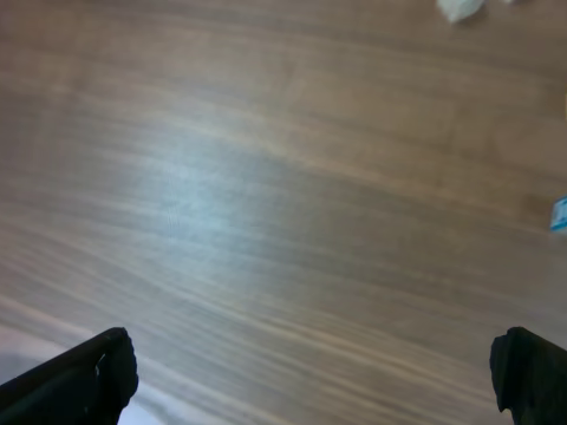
Pixel [536, 112] is how far from the camera?
Approximately 333 millimeters.

Tell which is farther away: pixel [553, 363] or pixel [534, 211].
Pixel [534, 211].

How far back from the lens is pixel [249, 302]?
Approximately 328 millimeters.

Camera-to-pixel [20, 162] range?
Approximately 385 millimeters.

From where this photo was taken, how far away is pixel [164, 345]?
Approximately 330 millimeters.

Quick one: depth of pixel [424, 135]?
Approximately 342 millimeters.

